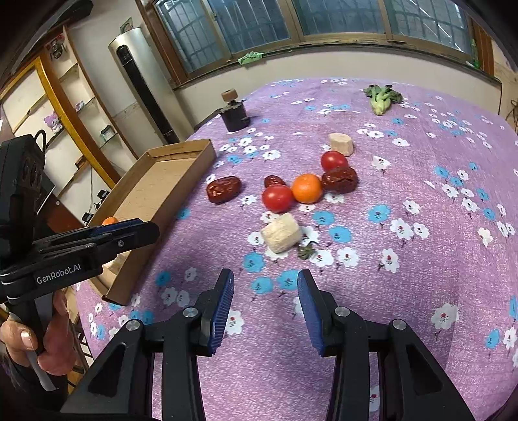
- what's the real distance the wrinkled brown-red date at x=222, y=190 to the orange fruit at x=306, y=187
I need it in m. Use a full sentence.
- The wrinkled brown-red date at x=222, y=190 and the orange fruit at x=306, y=187 sit about 0.11m from each other.
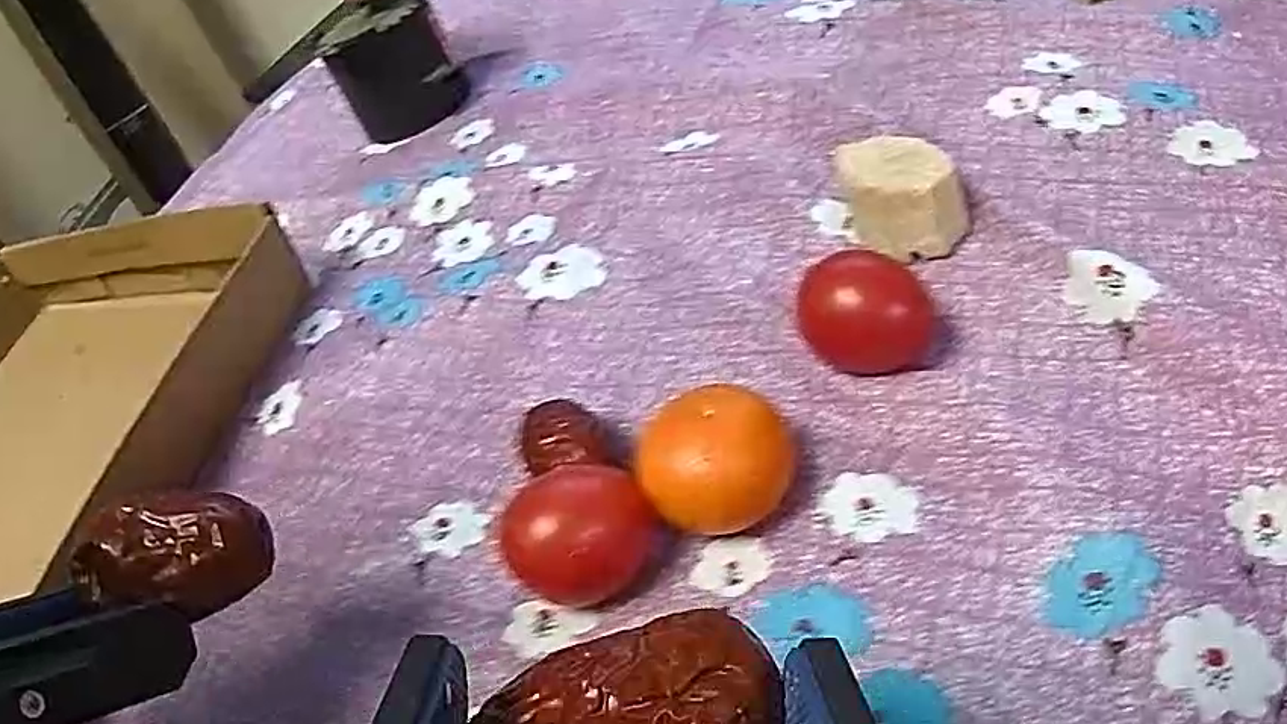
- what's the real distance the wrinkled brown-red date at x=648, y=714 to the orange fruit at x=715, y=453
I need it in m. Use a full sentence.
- The wrinkled brown-red date at x=648, y=714 and the orange fruit at x=715, y=453 sit about 0.08m from each other.
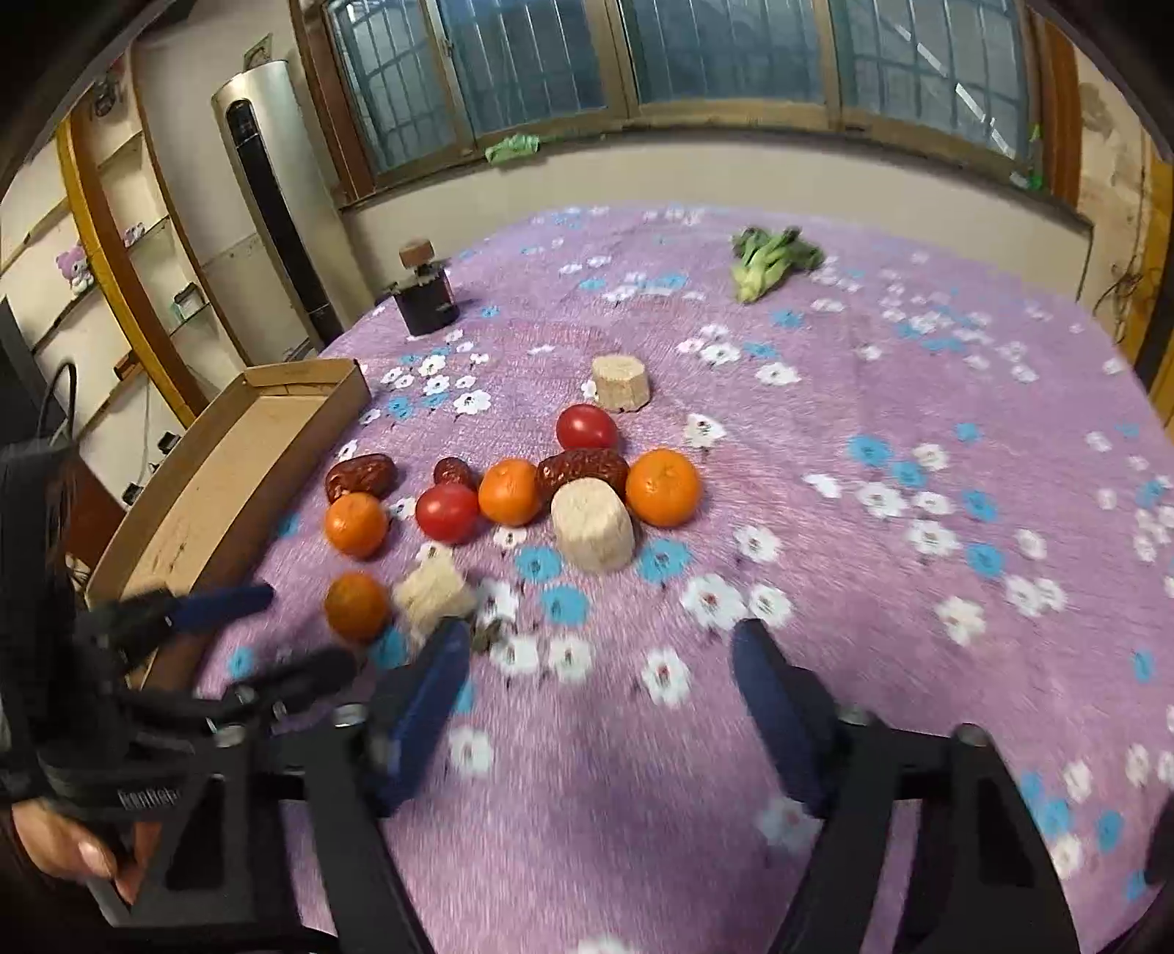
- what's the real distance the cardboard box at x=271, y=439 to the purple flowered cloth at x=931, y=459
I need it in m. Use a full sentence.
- The cardboard box at x=271, y=439 and the purple flowered cloth at x=931, y=459 sit about 0.49m from each other.
